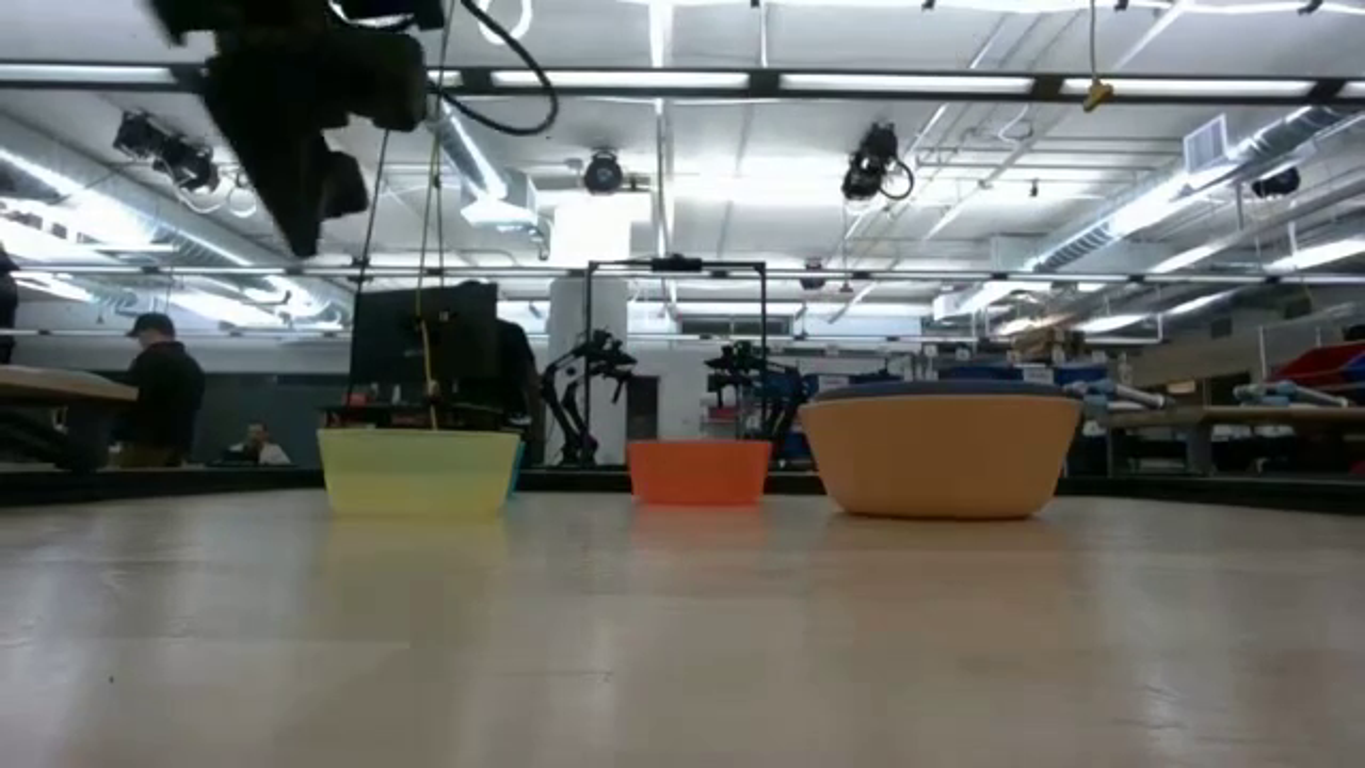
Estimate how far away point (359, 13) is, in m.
0.436
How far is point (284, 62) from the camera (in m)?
0.357
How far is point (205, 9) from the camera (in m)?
0.336
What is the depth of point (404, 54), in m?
0.403
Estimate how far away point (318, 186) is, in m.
0.410
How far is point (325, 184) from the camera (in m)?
0.415
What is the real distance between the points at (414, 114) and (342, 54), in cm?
5.0
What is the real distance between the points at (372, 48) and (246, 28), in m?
0.072
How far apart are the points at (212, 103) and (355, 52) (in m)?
0.082
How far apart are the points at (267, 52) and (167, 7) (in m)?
0.043
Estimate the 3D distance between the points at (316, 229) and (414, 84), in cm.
10.2
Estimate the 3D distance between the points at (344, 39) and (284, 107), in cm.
6.2
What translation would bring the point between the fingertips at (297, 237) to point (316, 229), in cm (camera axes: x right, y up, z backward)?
0.0, 0.9, -1.9
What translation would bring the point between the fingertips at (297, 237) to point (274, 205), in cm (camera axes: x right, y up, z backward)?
-0.2, 1.3, 1.8
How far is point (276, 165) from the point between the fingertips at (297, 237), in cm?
3.8
